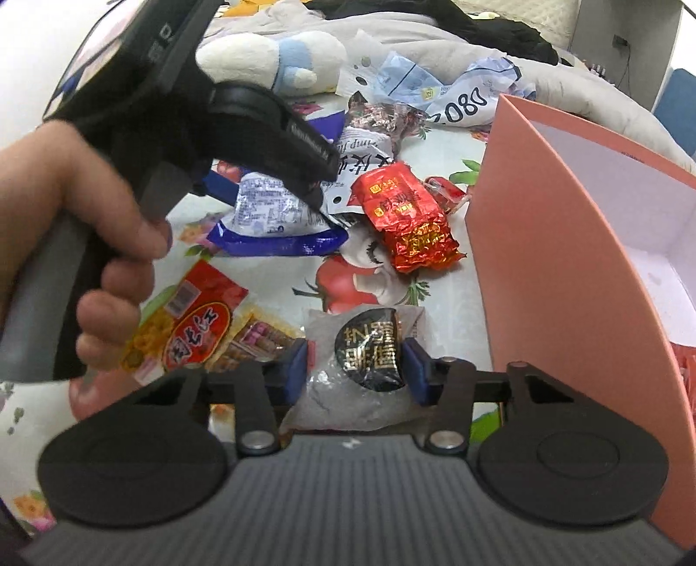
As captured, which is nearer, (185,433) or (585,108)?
(185,433)

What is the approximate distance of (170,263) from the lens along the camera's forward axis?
215mm

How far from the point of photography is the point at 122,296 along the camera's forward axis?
4.34 inches

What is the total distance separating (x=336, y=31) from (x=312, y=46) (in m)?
0.109

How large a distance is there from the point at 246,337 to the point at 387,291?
0.095 meters

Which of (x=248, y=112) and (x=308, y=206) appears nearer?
(x=248, y=112)

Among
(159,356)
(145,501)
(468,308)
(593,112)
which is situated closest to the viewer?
(145,501)

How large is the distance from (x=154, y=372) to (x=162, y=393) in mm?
115

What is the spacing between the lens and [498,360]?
0.565ft

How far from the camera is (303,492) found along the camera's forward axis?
43 millimetres

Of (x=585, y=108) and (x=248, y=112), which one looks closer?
(x=248, y=112)

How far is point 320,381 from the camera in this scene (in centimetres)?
12.1

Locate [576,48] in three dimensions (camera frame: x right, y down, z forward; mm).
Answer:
(1251, -1240, 1150)

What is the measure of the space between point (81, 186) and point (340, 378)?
0.122 metres

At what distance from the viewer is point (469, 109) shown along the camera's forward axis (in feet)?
1.165

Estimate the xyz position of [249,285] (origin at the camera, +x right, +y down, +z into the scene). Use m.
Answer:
(-0.070, 0.011, 0.208)

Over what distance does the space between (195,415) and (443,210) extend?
0.752ft

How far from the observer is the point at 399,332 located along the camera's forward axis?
13.0 centimetres

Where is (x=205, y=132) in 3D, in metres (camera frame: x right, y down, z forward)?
(-0.063, -0.059, 0.119)

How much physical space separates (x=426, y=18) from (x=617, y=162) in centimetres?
61.5

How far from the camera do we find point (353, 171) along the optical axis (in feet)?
0.861

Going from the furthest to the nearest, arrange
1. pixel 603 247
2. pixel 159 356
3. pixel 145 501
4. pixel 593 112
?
pixel 593 112 > pixel 159 356 > pixel 603 247 > pixel 145 501

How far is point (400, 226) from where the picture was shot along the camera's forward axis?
0.726 feet
